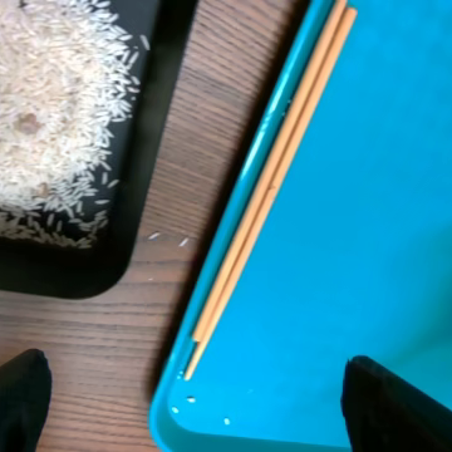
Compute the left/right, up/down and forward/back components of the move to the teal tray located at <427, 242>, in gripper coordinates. 0.162 metres right / 0.064 metres down / 0.182 metres forward
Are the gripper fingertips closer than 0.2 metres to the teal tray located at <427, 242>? No
